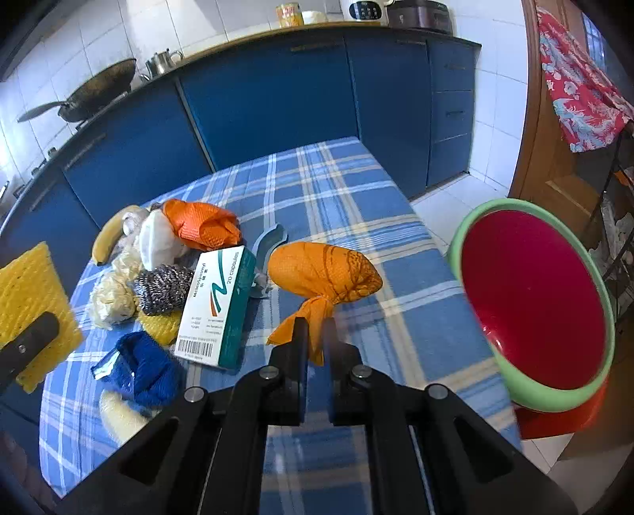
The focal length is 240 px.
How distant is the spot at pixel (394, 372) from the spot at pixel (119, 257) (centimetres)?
28.8cm

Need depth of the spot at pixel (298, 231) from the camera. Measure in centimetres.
23.7cm

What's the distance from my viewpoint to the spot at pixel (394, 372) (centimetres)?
13.5cm

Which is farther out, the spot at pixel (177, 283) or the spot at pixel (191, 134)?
The spot at pixel (191, 134)

